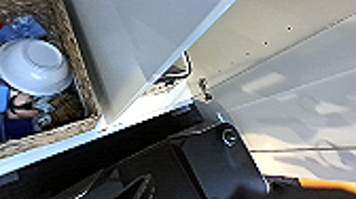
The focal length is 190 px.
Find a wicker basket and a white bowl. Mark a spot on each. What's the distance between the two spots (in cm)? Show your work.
Wicker basket: at (79, 68), depth ≈ 52.2 cm
White bowl: at (34, 66), depth ≈ 51.2 cm
Difference in the image plane ≈ 11.7 cm
Depth difference = 52.2 − 51.2 = 1.0 cm
Straight-line distance = √(difference in the image plane² + depth difference²) = √(11.7² + 1.0²) = 11.7 cm
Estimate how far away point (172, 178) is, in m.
0.57
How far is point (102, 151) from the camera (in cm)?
71.8
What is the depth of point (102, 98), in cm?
59.9
